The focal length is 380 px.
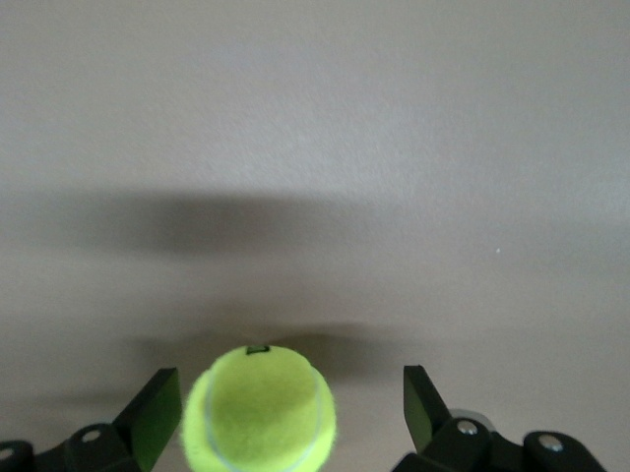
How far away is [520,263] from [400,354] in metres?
0.085

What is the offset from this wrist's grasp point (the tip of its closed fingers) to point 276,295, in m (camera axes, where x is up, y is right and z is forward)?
(0.029, -0.011, 0.038)

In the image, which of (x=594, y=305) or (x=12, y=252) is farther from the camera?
(x=594, y=305)

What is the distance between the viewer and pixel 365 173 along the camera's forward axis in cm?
19.9

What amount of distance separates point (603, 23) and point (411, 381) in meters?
0.214

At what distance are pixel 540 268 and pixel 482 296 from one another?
0.122 ft

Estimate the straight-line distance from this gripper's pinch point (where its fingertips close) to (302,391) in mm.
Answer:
9

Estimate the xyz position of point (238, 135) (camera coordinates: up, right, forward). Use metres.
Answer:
(0.051, -0.039, 0.190)

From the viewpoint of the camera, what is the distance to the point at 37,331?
191 millimetres

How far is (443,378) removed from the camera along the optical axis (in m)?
0.216

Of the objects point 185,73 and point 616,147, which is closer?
point 185,73

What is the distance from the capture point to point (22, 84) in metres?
0.178

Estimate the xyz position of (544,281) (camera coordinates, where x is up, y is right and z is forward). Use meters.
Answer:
(-0.025, 0.130, 0.215)

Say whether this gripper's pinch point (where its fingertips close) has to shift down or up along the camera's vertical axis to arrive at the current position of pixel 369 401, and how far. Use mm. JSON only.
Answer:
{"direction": "down", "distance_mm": 33}

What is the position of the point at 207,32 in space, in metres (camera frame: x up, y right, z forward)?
(0.099, -0.053, 0.183)

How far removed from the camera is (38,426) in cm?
19.7

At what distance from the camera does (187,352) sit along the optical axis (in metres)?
0.201

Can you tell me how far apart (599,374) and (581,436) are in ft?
0.131

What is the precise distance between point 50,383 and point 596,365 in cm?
30.5

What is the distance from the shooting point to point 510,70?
0.655 feet

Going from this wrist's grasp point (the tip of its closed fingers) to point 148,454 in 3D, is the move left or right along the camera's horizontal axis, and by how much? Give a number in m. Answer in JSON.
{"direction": "left", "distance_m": 0.043}

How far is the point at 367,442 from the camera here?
0.216 m

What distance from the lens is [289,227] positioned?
0.651 feet

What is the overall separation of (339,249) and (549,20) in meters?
0.164
